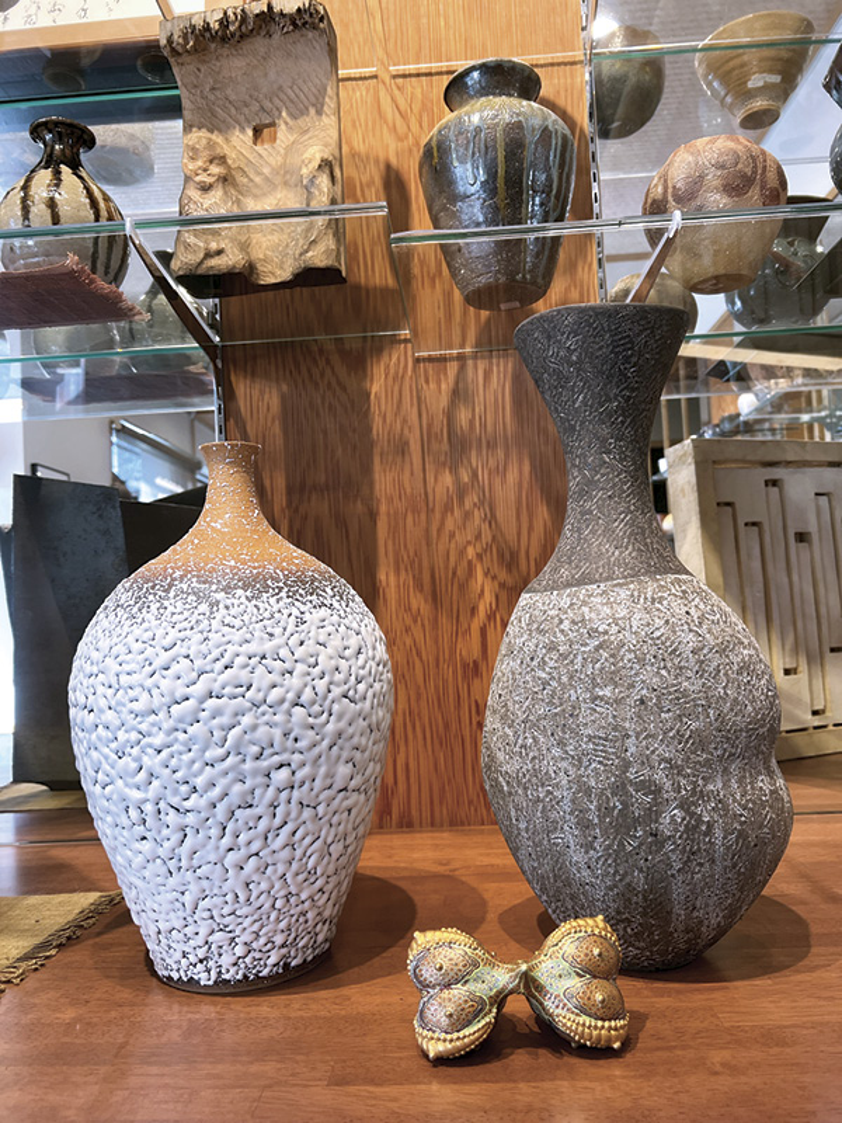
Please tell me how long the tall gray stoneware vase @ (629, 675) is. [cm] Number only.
47.2
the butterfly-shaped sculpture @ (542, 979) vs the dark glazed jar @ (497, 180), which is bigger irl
dark glazed jar
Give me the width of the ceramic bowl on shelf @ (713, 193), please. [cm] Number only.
14.2
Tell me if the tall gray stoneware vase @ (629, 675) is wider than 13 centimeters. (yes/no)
Yes
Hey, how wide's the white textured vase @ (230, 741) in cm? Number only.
22.5
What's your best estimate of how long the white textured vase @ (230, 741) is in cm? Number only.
38.9
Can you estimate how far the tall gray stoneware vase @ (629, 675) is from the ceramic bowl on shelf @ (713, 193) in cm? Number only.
50.4
